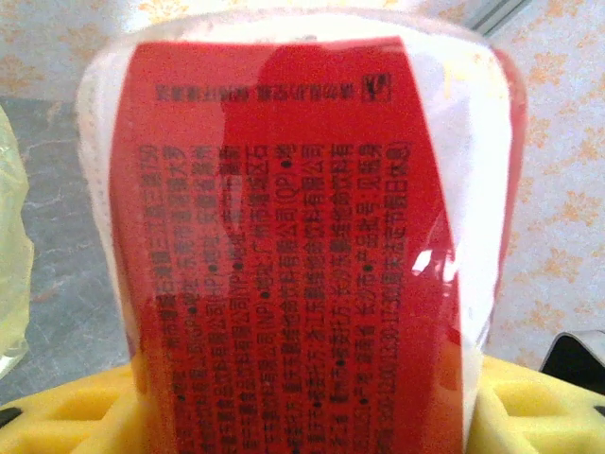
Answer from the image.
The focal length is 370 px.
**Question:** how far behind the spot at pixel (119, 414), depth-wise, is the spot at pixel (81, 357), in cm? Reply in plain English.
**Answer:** That's about 30.6 centimetres.

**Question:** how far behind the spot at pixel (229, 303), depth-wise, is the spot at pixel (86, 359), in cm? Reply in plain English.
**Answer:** That's about 31.1 centimetres.

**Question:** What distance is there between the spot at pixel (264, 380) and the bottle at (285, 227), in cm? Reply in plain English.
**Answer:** Estimated: 2.6 centimetres.

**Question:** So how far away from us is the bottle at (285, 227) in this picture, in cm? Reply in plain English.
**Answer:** 5.6 centimetres.

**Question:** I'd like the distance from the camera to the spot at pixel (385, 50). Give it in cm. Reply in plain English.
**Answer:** I'd estimate 5.2 centimetres.

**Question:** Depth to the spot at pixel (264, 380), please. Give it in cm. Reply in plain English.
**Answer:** About 6.1 centimetres.

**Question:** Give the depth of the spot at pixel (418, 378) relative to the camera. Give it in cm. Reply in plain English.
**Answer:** Somewhere near 6.1 centimetres.

